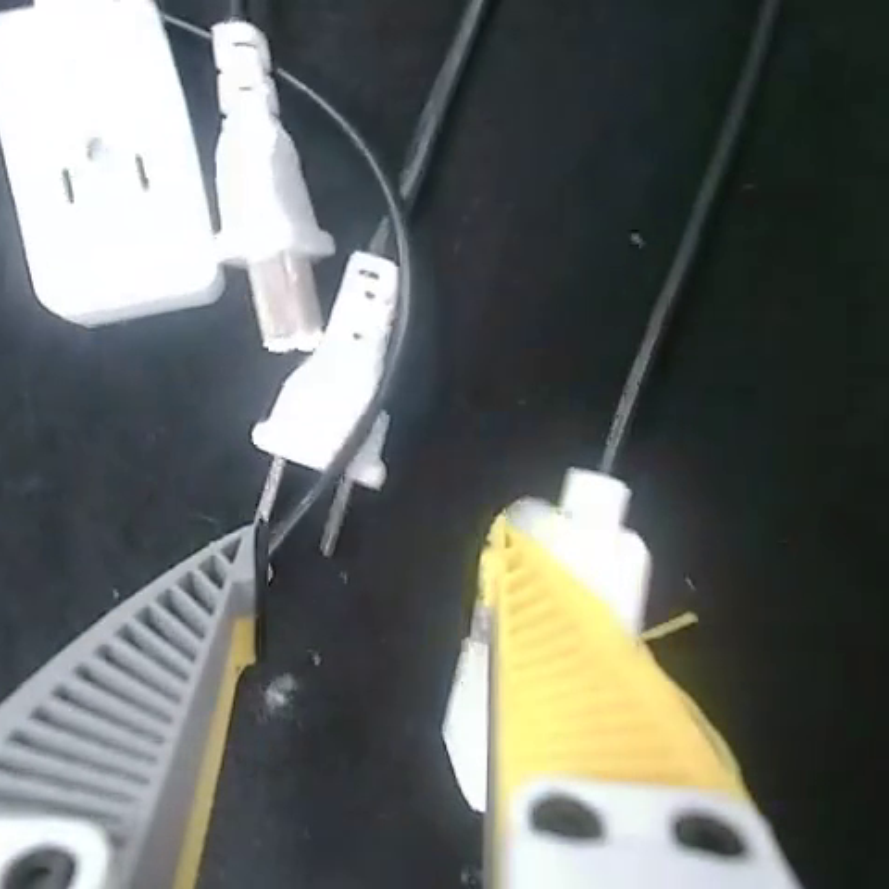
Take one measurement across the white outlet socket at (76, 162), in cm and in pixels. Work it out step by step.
Real size ≈ 3.0 cm
Opposite edges: (7, 178), (192, 138)
Size in the image = √((192 − 7)² + (178 − 138)²) = 189 px
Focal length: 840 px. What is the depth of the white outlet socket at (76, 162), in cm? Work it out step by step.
Depth = focal length × real size / size in the image = 840 × 3.0 / 189 = 13.3 cm
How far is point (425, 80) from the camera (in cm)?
15.4
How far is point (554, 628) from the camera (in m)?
0.103
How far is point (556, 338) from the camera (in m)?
0.155
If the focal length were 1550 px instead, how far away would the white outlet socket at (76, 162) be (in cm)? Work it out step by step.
Depth = focal length × real size / size in the image = 1550 × 3.0 / 189 = 24.6 cm
